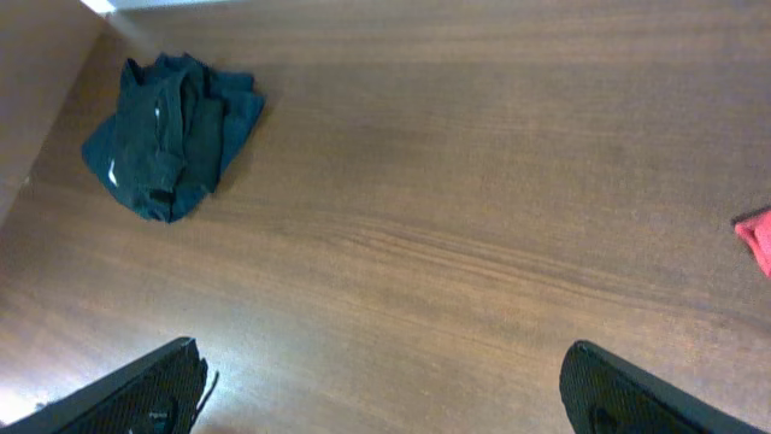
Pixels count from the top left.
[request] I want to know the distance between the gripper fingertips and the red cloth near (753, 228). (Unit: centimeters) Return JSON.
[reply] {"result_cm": 41.5}
